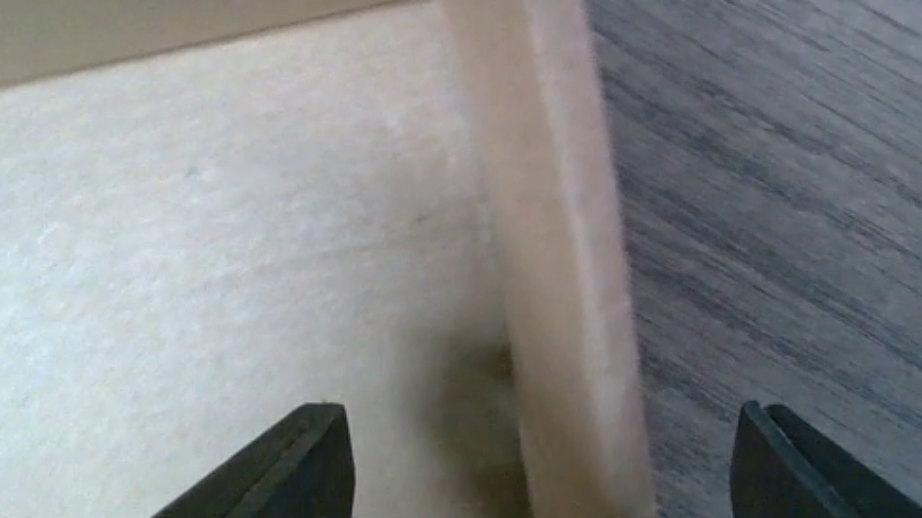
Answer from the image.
Measured against the claw, the box at pixel [265, 116] lies left.
To line the gripper up with the box at pixel [265, 116] in its own frame, it must move 1.1 inches up.
